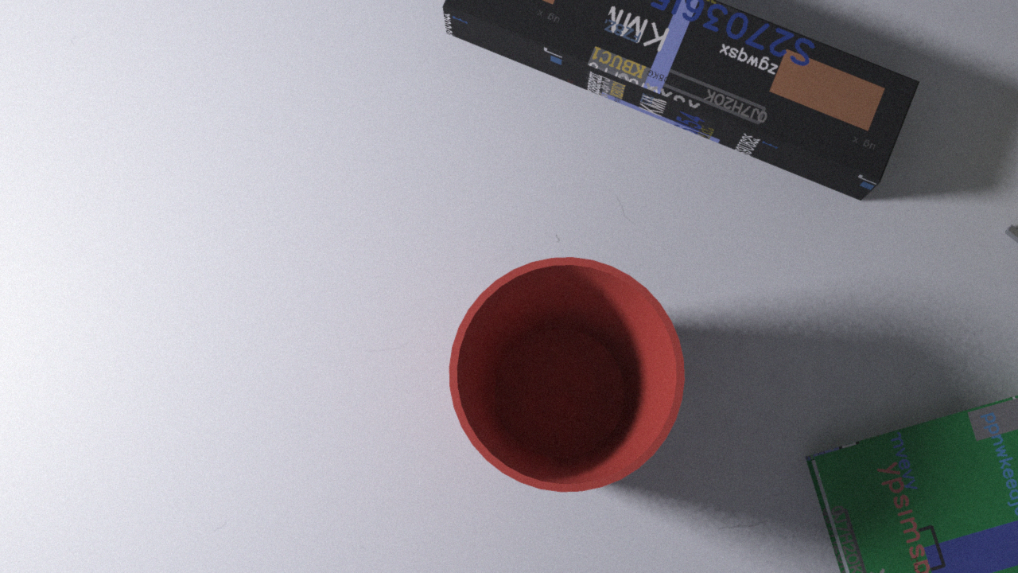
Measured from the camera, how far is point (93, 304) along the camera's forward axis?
74.1 centimetres

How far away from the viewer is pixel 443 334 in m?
0.74

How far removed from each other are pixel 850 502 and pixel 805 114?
0.16 m

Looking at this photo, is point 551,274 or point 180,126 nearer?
point 551,274

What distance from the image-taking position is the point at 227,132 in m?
0.75

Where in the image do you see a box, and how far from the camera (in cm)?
[710,77], 71.2 cm

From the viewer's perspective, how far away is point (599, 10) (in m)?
0.72

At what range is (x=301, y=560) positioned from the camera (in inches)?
28.57

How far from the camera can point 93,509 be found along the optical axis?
729 mm

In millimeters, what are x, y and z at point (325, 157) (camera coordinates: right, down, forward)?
(-80, -56, 750)

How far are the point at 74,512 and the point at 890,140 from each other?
376 millimetres

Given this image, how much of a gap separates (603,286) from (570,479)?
0.246 feet

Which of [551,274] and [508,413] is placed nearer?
[551,274]

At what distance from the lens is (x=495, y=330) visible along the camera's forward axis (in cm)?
68.5

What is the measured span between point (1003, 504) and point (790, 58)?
203 mm

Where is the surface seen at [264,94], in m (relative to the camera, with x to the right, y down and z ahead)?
(-0.107, -0.084, 0.754)

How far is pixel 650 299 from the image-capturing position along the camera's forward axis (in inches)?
25.24
